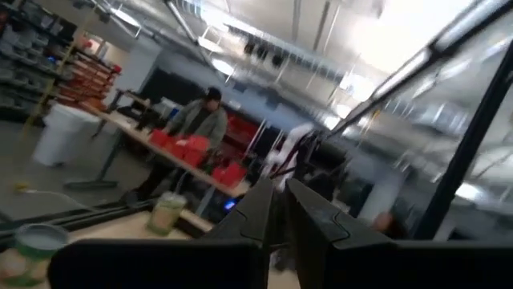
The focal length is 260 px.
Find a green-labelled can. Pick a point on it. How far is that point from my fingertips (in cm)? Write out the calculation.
Where the fingertips would meet: pixel (282, 192), depth ≈ 11.0 cm
Green-labelled can: pixel (170, 205), depth ≈ 69.0 cm
Forward = object depth − fingertip depth = 69.0 − 11.0 = 58.0 cm
Right of the fingertips ≈ -24.4 cm
Down from the fingertips ≈ 13.8 cm
Distance = √(forward² + right² + down²) = √(58.0² + (-24.4)² + 13.8²) = 64.4 cm
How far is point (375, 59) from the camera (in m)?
3.470
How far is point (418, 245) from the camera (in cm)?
3.6
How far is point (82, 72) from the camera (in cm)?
407.0
